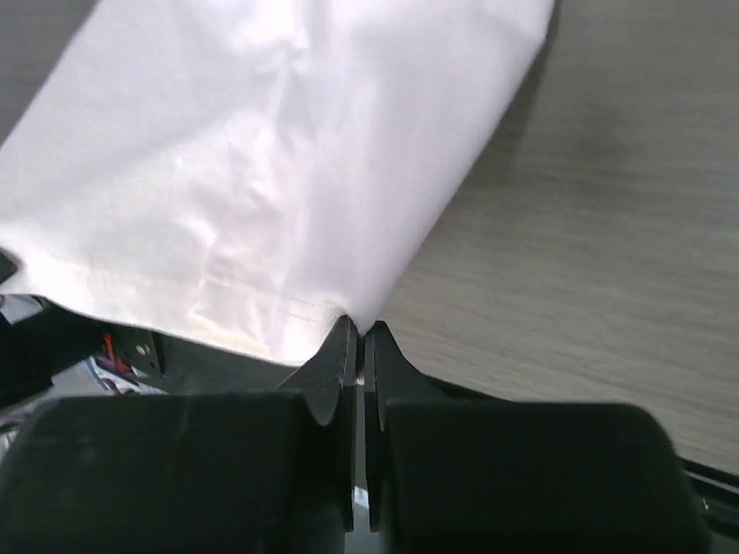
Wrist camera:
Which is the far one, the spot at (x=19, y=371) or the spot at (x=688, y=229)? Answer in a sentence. The spot at (x=19, y=371) sits farther back.
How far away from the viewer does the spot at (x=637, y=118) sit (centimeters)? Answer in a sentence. The depth is 18.3 cm.
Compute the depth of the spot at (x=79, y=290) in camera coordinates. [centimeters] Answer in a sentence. That's 20.3 cm.
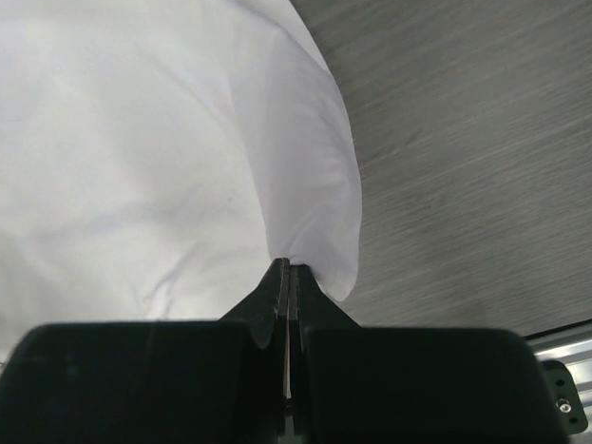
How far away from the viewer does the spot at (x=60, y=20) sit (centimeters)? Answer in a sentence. The depth is 28.5 cm.
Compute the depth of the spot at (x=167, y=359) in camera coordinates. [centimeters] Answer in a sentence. That's 3.2 cm.
